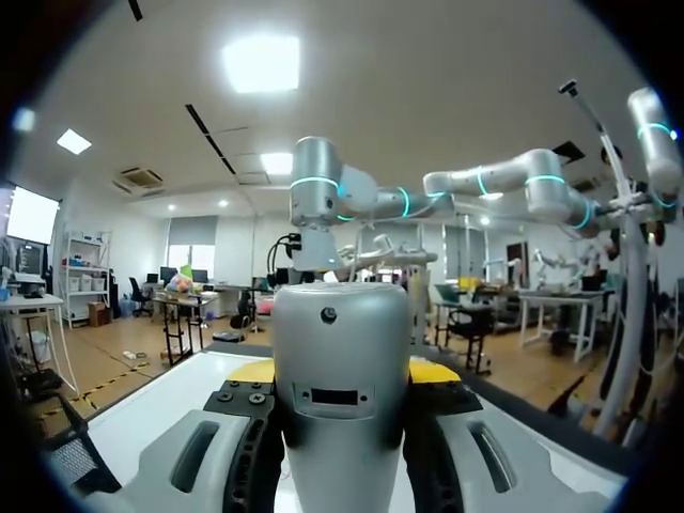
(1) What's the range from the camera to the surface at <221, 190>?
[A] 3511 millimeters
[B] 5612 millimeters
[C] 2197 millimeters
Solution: A
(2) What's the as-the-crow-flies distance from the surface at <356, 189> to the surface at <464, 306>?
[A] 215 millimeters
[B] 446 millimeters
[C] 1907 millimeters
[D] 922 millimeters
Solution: C
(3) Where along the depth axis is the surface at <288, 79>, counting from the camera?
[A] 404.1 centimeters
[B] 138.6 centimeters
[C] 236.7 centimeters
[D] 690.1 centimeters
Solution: B
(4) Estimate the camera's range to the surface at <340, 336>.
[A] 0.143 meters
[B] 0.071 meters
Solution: B
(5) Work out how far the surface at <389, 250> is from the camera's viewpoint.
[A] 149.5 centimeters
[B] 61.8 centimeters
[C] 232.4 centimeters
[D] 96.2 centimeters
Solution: A
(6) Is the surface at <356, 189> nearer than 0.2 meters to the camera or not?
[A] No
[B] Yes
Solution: A
